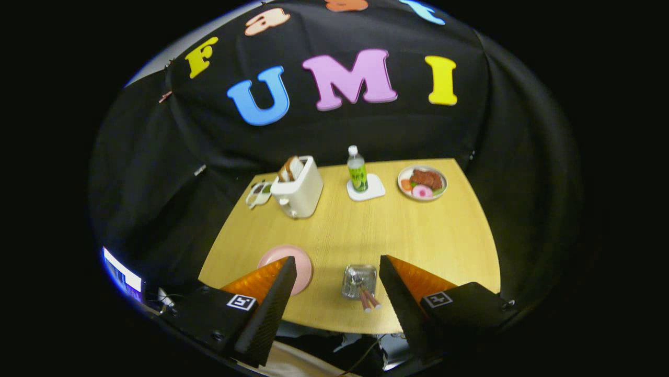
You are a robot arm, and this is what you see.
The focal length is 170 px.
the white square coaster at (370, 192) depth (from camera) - 650 millimetres.
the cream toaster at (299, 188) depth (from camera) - 549 millimetres.
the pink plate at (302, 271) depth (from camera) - 467 millimetres.
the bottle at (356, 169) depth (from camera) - 574 millimetres.
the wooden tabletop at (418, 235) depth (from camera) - 478 millimetres.
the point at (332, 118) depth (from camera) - 698 millimetres.
